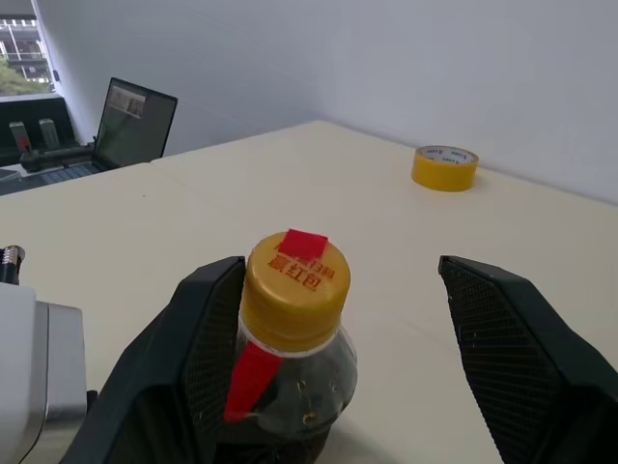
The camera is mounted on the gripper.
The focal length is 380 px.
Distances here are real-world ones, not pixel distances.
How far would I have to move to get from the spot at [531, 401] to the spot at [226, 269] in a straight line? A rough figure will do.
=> 0.06 m.
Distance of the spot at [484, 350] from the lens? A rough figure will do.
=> 0.08 m.
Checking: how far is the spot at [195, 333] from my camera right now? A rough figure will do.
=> 0.07 m.
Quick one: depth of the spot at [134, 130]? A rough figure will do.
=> 0.90 m.
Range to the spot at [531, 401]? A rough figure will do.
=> 0.07 m.
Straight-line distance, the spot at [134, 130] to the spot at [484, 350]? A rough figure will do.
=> 0.96 m.
